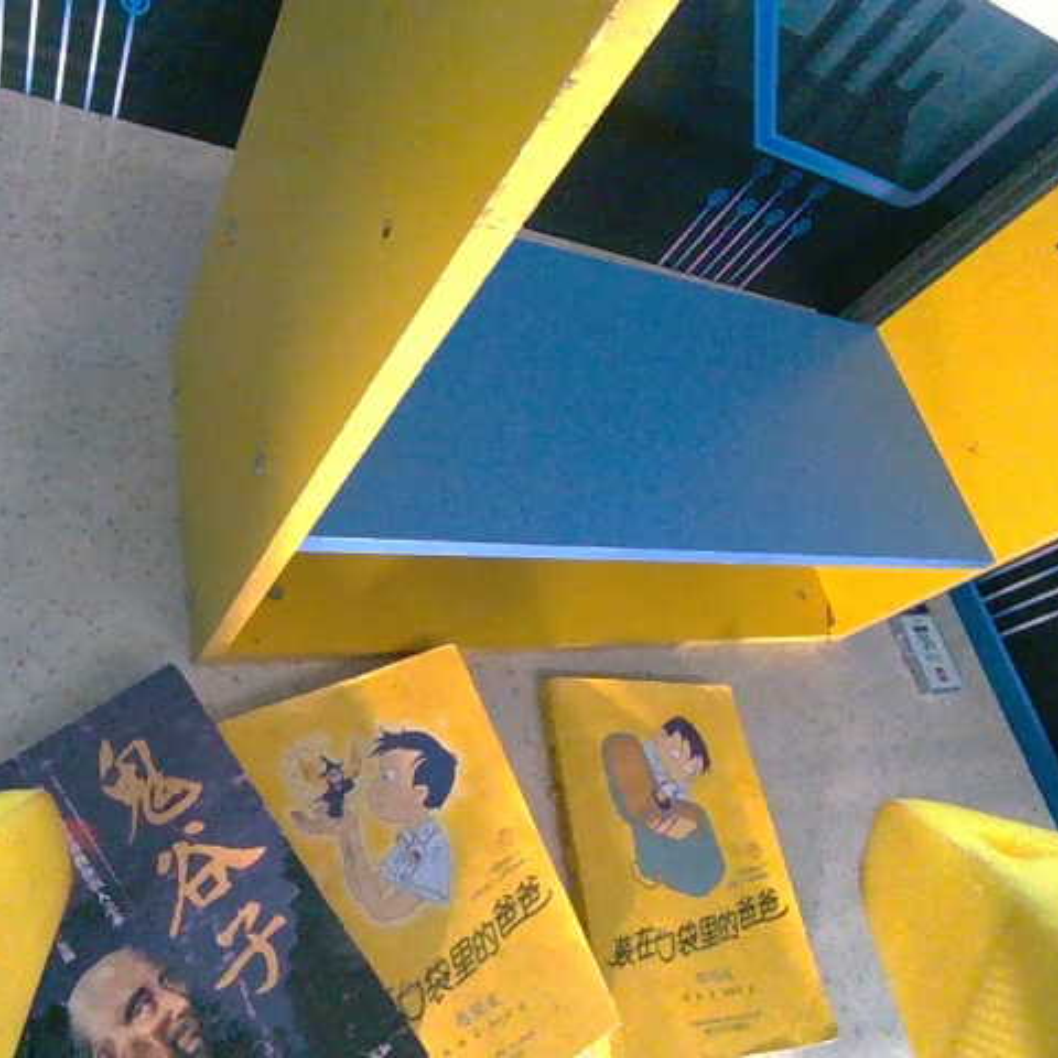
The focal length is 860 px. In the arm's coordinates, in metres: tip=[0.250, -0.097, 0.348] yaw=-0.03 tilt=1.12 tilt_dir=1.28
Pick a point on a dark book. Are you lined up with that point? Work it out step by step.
Dark book: pixel (201, 946)
Going straight down, the gripper lands at: (73, 1012)
Error right in the image: about 0.044 m
Error up in the image: about 0.025 m
Image right, in the arm's axes = (cos(yaw), sin(yaw)) = (cos(-0.03), sin(-0.03)) = (1.000, -0.030)
Image up, in the arm's axes = (-sin(yaw), cos(yaw)) = (0.030, 1.000)
Move = error right * image right + error up * image up = 0.044 * (1.000, -0.030) + 0.025 * (0.030, 1.000) = (0.045, 0.024) m
Goal = tip + move = (0.250, -0.097) + (0.045, 0.024) = (0.295, -0.073) m
Length of the move = sqrt(0.045^2 + 0.024^2) = 0.051 m
Lined up (within 0.02 m)? 0.051 >= 0.02, so no
